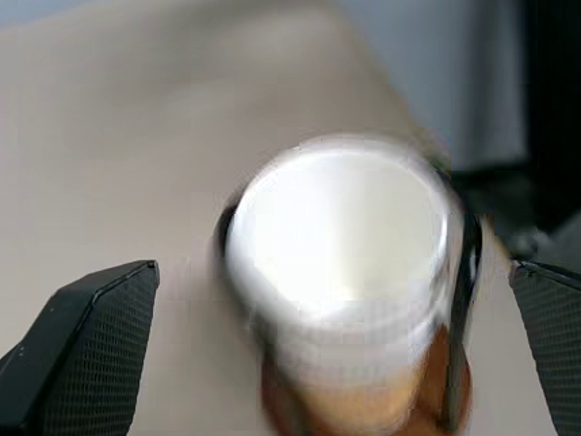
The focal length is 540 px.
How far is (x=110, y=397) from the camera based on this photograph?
7.6 cm

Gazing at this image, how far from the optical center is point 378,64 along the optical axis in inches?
17.04

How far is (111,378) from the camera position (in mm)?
77

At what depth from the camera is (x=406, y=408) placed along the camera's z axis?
9.26 inches

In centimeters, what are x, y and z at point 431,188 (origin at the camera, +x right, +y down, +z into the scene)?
(4.8, -1.0, 18.5)

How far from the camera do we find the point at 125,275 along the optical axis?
0.281ft

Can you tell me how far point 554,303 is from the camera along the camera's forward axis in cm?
8.9

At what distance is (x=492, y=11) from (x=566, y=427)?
0.968 m

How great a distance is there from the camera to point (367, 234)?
20.2 cm

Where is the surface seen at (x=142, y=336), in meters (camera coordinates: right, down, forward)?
(-0.026, 0.021, 0.093)

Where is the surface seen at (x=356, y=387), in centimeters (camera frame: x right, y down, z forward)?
(2.4, 6.3, 19.5)

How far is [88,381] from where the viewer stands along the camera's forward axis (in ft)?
0.227

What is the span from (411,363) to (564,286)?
0.351ft

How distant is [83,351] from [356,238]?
14.5 cm

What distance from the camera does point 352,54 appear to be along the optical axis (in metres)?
0.445
